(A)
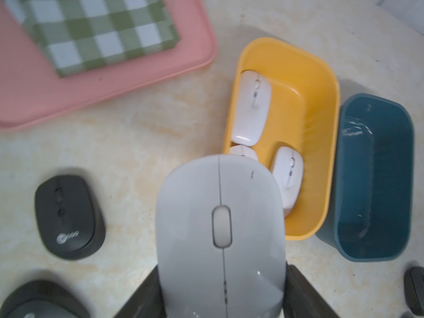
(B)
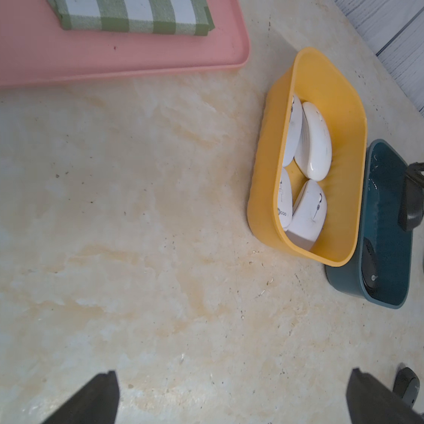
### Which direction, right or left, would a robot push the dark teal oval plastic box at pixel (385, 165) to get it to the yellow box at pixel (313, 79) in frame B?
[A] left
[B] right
[A] left

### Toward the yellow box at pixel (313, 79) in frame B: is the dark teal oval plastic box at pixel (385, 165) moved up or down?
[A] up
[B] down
[A] up

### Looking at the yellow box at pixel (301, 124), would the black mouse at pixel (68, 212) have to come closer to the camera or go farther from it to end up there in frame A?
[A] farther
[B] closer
[A] farther

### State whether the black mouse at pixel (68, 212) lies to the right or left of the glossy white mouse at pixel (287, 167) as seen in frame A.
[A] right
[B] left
[B] left

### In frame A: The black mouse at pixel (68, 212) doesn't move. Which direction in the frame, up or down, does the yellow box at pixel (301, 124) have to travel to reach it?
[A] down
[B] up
[A] down

